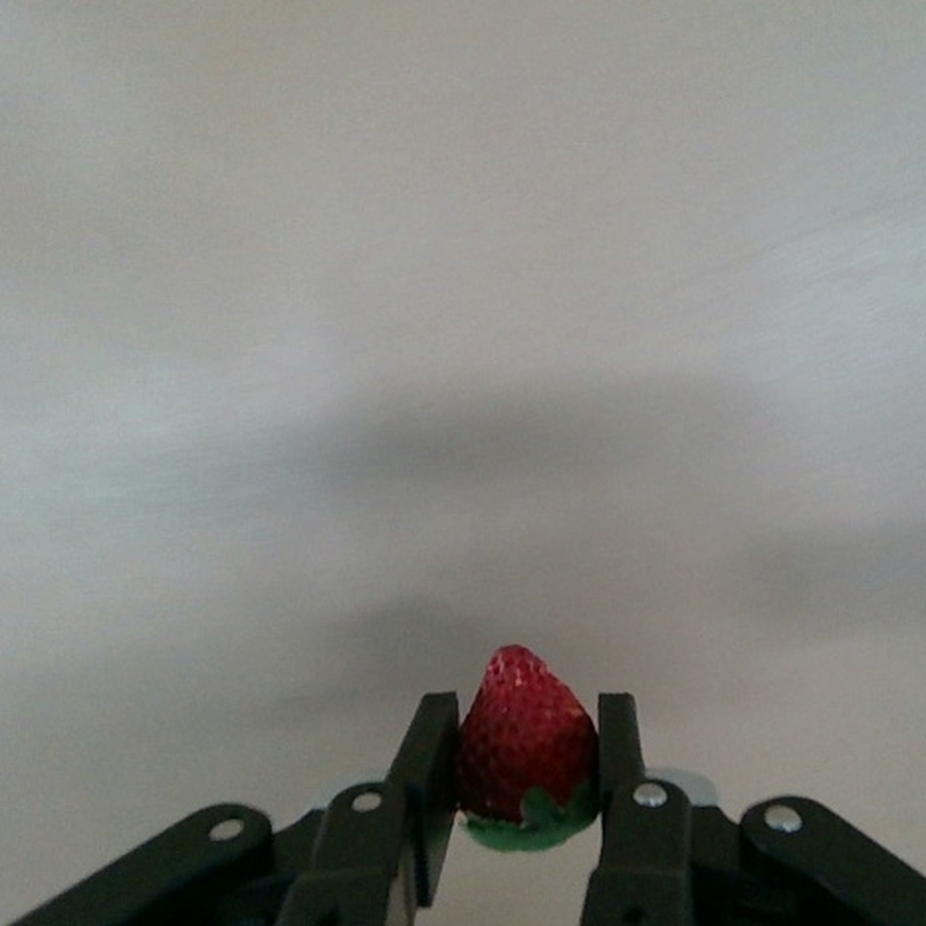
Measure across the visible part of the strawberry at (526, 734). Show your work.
True size: about 3.8 cm
Endpoints: (526, 649), (526, 847)
Size in pixels = 847 - 649 = 198 px
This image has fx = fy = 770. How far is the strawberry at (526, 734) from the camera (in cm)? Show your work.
Depth = focal length * true size / size in pixels = 770 * 3.8 / 198 = 14.8 cm
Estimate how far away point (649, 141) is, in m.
0.24
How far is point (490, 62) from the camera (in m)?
0.25
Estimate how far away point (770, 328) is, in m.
0.24
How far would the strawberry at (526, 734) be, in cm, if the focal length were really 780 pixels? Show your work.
Depth = focal length * true size / size in pixels = 780 * 3.8 / 198 = 15.0 cm
